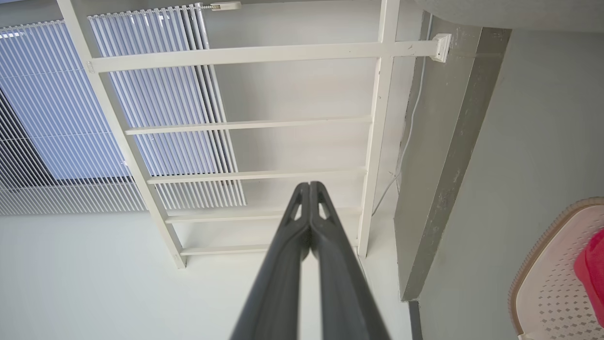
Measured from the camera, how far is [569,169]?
402mm

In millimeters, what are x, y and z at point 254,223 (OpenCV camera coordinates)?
(-222, 253, 1108)

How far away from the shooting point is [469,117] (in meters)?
0.603

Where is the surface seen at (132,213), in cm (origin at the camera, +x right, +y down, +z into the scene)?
(-89.3, 22.8, 123.0)

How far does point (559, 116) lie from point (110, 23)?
1.155 m

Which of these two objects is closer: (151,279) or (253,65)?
(253,65)

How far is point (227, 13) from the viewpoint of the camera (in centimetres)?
81.2

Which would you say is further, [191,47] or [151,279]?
[151,279]

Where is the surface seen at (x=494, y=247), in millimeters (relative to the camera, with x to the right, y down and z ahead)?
(496, 199, 593)

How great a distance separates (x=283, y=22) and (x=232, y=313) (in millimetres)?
1199

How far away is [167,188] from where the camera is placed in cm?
101.5

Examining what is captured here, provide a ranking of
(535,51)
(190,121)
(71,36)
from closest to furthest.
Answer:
(535,51)
(71,36)
(190,121)

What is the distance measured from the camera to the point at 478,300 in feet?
2.165

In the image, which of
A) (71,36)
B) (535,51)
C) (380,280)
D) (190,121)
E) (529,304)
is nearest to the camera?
(529,304)

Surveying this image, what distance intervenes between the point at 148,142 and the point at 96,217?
695 mm

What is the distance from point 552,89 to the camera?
0.425 m

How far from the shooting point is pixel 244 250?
1064mm

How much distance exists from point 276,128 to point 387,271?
81.3 centimetres

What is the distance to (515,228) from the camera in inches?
20.80

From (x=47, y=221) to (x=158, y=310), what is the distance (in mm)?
833

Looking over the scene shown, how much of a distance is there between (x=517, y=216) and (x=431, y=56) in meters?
0.469

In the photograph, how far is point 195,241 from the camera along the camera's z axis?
1095 millimetres

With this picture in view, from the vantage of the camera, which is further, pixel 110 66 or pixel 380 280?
pixel 380 280
